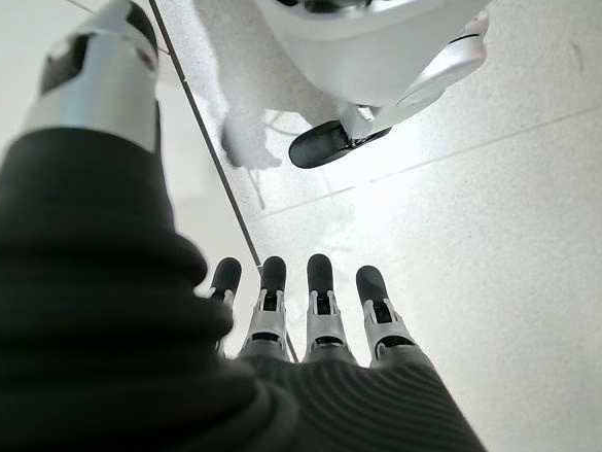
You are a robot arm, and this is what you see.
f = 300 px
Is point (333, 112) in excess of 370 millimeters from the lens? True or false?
True.

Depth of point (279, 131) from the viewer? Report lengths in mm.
About 540 millimeters.

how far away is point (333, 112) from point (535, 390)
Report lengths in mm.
About 683 millimeters.

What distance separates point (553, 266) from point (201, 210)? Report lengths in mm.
About 624 millimeters.

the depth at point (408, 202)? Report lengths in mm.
About 568 millimeters.

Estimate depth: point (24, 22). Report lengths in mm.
About 199 millimeters.

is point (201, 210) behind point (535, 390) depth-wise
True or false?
False.

